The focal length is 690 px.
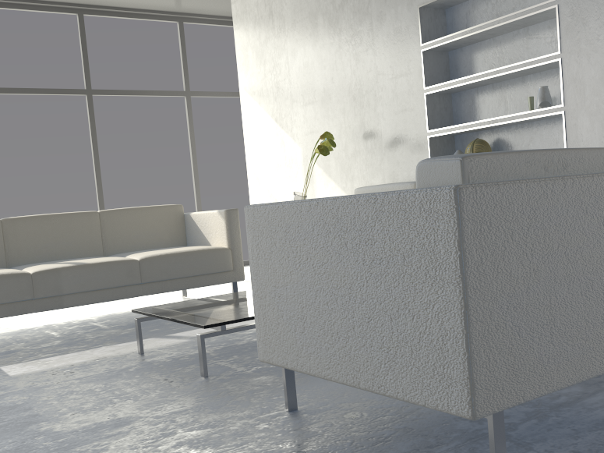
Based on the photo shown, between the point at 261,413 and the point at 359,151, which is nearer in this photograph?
the point at 261,413

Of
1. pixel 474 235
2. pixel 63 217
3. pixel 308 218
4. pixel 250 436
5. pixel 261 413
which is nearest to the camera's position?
pixel 474 235

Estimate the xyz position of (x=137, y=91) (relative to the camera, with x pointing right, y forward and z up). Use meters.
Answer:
(-1.53, 6.50, 1.25)

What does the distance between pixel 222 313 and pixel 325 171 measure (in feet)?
8.17

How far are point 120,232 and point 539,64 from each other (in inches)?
104

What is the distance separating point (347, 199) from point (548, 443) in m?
0.71

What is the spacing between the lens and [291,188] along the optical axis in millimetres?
5393

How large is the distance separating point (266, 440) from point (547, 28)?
2.82 m

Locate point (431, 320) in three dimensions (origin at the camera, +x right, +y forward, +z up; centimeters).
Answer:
(25, 133, -18)

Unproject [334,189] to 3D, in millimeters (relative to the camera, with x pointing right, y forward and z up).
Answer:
(233, 4932, 265)

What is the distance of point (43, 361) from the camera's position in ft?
9.88

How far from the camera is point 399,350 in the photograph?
142 centimetres

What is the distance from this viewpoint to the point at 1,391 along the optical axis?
8.28ft

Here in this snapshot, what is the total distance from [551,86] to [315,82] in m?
1.86

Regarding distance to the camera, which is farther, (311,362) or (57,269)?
(57,269)

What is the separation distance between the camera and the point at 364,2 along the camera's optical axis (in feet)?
14.7

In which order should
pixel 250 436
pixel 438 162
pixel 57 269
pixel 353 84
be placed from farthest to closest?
pixel 353 84
pixel 57 269
pixel 250 436
pixel 438 162

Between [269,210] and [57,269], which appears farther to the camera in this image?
[57,269]

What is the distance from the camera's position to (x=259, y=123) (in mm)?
5701

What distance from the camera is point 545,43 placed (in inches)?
144

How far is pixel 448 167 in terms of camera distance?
138cm

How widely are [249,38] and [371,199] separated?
4.56m

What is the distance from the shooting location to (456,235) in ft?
4.12
